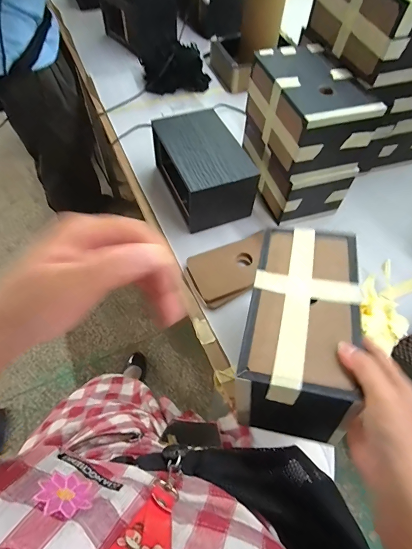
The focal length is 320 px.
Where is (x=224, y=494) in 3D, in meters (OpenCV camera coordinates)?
(0.016, 0.194, 0.282)

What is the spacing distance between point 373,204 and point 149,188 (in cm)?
48.9

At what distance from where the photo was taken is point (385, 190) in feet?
2.34

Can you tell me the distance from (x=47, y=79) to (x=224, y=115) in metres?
0.49

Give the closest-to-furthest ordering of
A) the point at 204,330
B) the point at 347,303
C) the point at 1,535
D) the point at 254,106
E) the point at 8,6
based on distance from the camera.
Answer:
the point at 1,535 < the point at 347,303 < the point at 204,330 < the point at 254,106 < the point at 8,6

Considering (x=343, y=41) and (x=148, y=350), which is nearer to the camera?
(x=343, y=41)

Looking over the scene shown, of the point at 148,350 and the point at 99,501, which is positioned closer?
the point at 99,501

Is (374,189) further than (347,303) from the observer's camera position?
Yes

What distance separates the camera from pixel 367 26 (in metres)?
0.49

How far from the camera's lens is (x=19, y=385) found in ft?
3.76

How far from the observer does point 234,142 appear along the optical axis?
23.21 inches

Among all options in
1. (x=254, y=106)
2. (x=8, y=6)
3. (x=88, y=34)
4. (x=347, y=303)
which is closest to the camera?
(x=347, y=303)

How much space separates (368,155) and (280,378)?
598 mm

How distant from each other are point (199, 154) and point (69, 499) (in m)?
0.53

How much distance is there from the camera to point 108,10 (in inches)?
38.73

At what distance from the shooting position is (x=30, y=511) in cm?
19.5

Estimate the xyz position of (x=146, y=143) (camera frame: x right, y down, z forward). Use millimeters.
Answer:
(-141, -310, 755)

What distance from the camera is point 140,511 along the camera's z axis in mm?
234

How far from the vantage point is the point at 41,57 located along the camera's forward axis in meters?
0.82

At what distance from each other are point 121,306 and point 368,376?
1.15 m

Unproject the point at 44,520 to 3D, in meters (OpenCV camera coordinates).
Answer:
(-0.097, 0.148, 0.192)

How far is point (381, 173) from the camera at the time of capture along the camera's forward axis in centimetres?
73.4

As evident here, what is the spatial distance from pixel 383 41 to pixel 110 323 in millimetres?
1153
